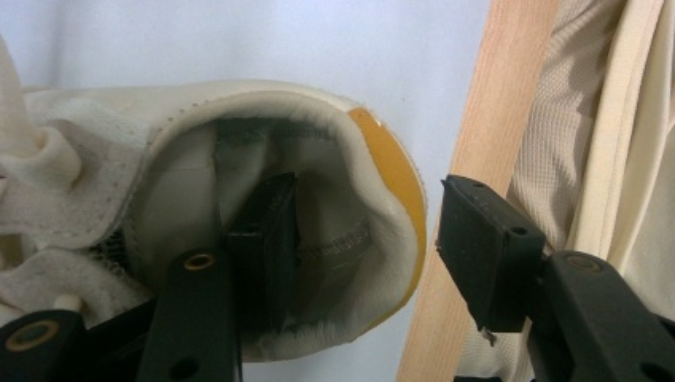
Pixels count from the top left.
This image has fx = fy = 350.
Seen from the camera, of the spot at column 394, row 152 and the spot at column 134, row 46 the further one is the spot at column 134, row 46.
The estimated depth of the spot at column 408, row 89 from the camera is thirteen centimetres.
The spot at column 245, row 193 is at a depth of ten centimetres.
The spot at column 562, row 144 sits twenty centimetres from the camera.
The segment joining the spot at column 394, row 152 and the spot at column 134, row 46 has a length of ten centimetres.
